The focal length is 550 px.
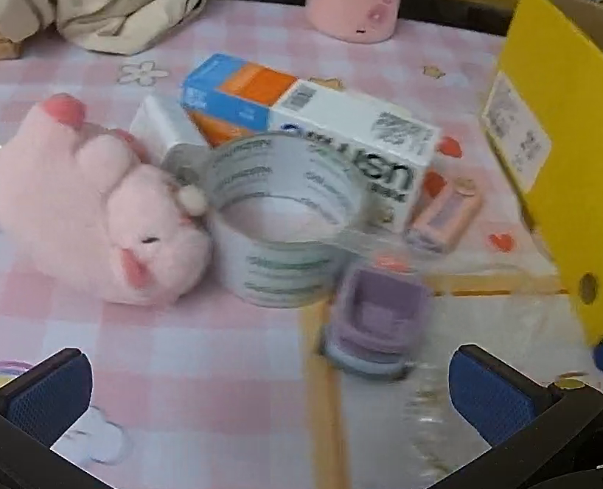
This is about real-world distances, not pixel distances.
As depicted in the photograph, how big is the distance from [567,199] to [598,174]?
0.03 meters

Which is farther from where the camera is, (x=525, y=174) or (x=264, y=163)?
(x=525, y=174)

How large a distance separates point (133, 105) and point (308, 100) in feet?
0.45

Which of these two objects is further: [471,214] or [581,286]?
[471,214]

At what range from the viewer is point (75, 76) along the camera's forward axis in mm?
382

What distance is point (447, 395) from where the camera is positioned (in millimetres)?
248

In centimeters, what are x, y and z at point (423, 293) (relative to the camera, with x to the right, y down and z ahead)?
(5.2, 2.1, 23.1)

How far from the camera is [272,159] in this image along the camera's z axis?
0.30m

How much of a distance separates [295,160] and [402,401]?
141 mm

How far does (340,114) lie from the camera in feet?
0.98

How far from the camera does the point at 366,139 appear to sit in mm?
285

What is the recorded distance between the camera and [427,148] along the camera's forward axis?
289 millimetres

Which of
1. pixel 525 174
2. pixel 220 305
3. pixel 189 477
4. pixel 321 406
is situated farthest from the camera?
pixel 525 174

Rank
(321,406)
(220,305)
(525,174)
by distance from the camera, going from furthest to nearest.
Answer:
(525,174), (220,305), (321,406)

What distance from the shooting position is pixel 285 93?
0.30 m

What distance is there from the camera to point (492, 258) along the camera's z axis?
314 millimetres

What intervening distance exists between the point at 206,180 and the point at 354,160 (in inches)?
3.21

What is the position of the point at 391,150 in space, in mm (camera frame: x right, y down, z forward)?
(47, -49, 282)

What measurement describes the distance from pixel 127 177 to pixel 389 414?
15.6 cm

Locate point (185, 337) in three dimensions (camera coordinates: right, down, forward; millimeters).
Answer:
(-54, 44, 251)

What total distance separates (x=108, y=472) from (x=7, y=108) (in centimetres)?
27.6

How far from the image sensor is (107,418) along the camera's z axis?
0.710 feet
